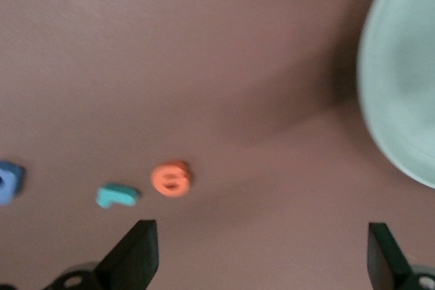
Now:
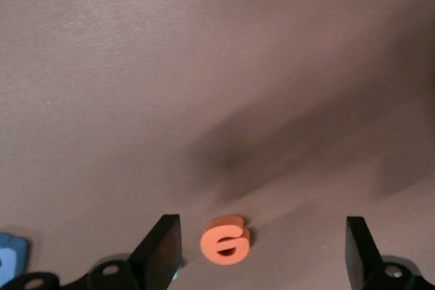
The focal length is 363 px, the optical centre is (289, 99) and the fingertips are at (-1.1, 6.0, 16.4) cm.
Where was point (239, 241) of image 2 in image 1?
[182, 181]
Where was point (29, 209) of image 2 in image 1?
[27, 144]
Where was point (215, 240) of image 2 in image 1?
[163, 177]
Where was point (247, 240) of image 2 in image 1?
[188, 180]
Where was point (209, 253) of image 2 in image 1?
[158, 186]
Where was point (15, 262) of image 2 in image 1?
[14, 183]
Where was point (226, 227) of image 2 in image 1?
[172, 169]
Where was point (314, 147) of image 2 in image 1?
[239, 117]
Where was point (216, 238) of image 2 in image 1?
[164, 175]
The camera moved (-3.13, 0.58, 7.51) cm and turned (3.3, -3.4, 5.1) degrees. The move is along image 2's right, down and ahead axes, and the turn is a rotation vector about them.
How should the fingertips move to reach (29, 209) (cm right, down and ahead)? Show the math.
In image 1: (27, 144)
Lens distortion: small, but the shift is too small to rely on once the turn is undone
Depth ≈ 18.7 cm
Right of the camera ≈ -13.6 cm
Down from the camera ≈ 5.8 cm
From the fingertips = (right, down, depth) − fingertips = (-13.6, 5.8, 18.7) − (-1.1, 6.0, 16.4) = (-12.5, -0.2, 2.3) cm
Would the fingertips close on that exact spot? no
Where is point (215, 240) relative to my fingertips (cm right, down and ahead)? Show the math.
In image 1: (163, 177)
Lens distortion: small
Without the rotation = (163, 177) rotated by (-3.3, 3.4, -5.1) degrees = (193, 208)
Disparity in y = 208 − 240 = -32 px
Pixels from centre = 208 − 99 = 109 px
Depth = (focal length × move down − pixels from centre × move ahead) ÷ disparity = (363 × 0.58 − 109 × 7.51) ÷ (-32) = (210.54 − 818.59) ÷ (-32) = -608.05 ÷ (-32) = 19.0 cm
Right of the camera = (x − centre x) × depth ÷ focal length = (215 − 289) × 19.0 ÷ 363 = -3.9 cm
Down from the camera = (y − centre y) × depth ÷ focal length = (240 − 99) × 19.0 ÷ 363 = 7.4 cm
From the fingertips = (right, down, depth) − fingertips = (-3.9, 7.4, 19.0) − (-1.1, 6.0, 16.4) = (-2.8, 1.4, 2.6) cm
Would the fingertips close on that exact spot? no
